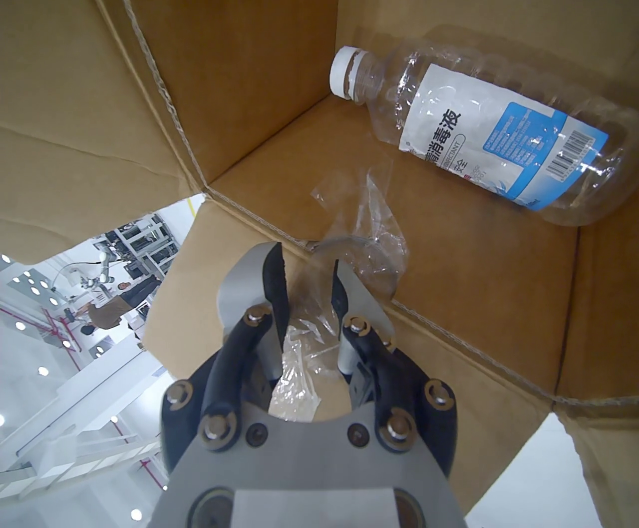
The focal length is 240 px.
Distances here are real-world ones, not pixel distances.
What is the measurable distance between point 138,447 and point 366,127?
7.386 m

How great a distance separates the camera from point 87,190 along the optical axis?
123 millimetres

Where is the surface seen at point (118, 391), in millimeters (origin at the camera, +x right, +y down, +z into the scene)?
(-4222, 2737, 4974)

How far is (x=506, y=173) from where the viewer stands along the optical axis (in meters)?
0.131

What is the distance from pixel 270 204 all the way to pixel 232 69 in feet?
0.270

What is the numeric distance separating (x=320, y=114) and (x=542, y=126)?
0.154 metres

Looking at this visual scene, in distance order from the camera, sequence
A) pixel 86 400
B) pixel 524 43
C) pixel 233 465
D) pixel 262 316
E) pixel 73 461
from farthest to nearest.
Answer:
pixel 86 400
pixel 73 461
pixel 524 43
pixel 262 316
pixel 233 465

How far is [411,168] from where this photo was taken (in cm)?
17.5

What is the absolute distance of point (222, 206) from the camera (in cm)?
17.0

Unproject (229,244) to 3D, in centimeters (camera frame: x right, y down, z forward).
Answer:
(-5.5, -1.5, 16.1)

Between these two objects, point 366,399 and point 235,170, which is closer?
point 366,399

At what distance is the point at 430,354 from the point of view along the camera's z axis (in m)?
0.126

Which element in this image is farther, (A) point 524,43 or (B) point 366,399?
(A) point 524,43

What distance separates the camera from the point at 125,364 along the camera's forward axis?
553.5 centimetres

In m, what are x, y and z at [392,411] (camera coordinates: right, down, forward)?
(0.022, 0.038, 0.062)

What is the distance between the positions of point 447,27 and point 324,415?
0.243m

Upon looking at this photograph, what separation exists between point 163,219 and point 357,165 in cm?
488.1

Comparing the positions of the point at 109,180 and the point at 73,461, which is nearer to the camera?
the point at 109,180

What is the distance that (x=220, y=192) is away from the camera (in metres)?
0.172

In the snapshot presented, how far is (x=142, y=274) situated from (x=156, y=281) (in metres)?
0.387

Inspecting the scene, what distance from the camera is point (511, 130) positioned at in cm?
11.8

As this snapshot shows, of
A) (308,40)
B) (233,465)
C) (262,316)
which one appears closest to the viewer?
(233,465)

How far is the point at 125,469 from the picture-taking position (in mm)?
4716
